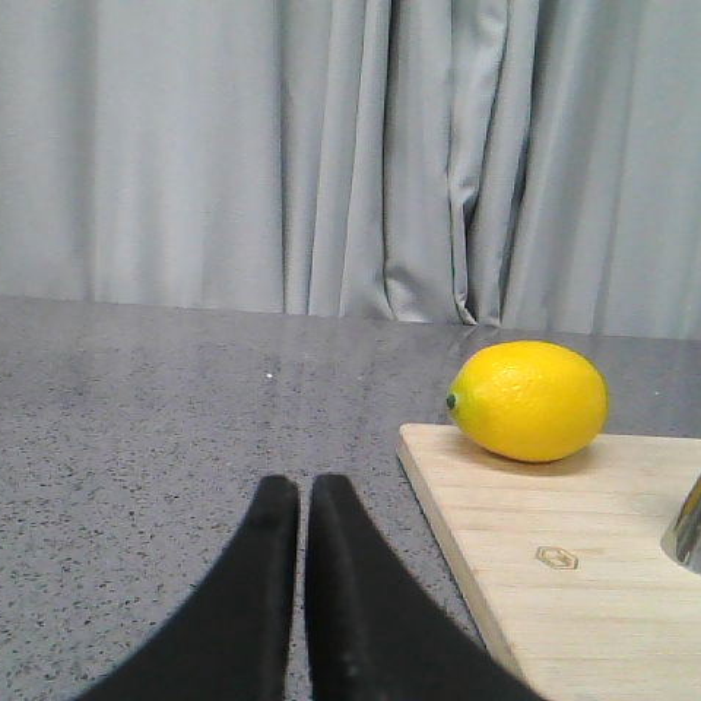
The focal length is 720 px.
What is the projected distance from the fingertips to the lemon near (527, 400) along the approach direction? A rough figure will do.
Looks like 9in.
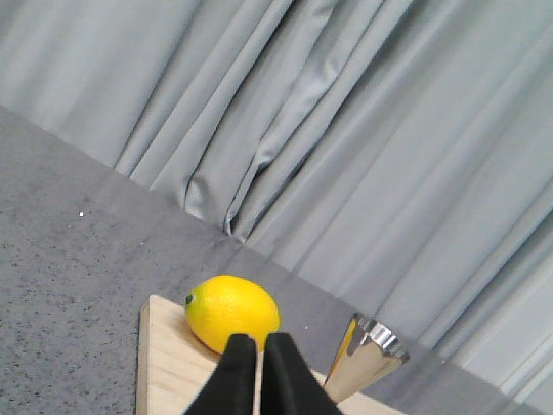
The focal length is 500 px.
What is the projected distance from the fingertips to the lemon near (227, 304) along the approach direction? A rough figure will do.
Looks like 10in.
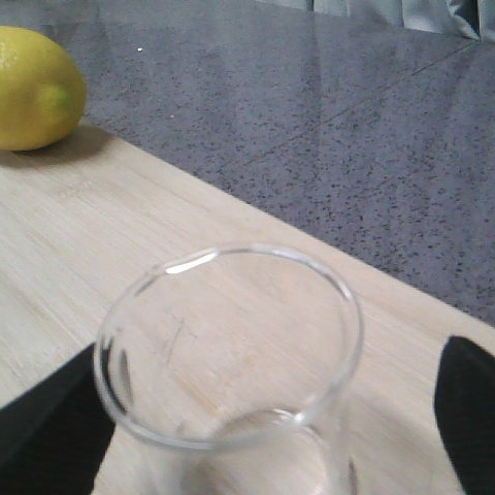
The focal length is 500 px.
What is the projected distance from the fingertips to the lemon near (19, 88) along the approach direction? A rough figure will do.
Looks like 6in.
